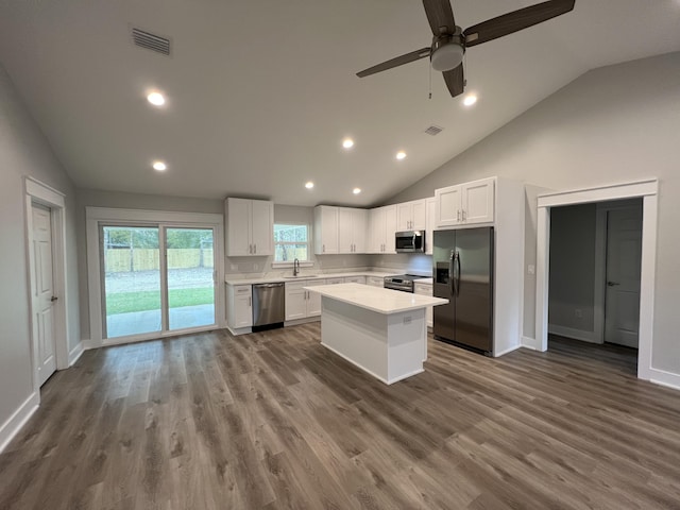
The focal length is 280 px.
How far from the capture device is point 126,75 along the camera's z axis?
2.55m

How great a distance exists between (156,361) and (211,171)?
2802mm

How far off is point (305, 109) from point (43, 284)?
3617 mm

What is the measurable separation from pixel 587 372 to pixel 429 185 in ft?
12.4

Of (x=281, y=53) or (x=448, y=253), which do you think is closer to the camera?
(x=281, y=53)

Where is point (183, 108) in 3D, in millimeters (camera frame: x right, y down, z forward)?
(-1694, -1579, 3029)

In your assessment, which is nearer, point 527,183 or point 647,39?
point 647,39

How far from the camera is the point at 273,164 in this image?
437cm

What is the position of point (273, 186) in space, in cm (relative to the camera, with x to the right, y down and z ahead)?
(-120, -124, 506)

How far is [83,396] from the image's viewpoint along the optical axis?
2879 millimetres

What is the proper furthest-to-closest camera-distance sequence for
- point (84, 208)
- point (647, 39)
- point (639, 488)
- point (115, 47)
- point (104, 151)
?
point (84, 208)
point (104, 151)
point (647, 39)
point (115, 47)
point (639, 488)

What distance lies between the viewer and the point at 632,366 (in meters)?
3.45

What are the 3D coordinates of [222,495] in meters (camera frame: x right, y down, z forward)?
(-0.72, 1.47, 1.71)

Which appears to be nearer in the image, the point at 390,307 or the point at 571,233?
the point at 390,307

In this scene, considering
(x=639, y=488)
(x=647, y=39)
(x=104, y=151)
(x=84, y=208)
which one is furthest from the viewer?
(x=84, y=208)

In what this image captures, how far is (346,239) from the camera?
636 centimetres

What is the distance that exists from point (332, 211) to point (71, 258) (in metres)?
4.31

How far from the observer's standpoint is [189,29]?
7.37 ft

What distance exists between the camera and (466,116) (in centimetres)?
400

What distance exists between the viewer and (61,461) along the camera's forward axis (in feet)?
6.57

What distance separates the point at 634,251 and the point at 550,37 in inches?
126

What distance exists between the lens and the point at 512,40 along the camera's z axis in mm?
2877

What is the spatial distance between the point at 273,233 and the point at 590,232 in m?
5.36
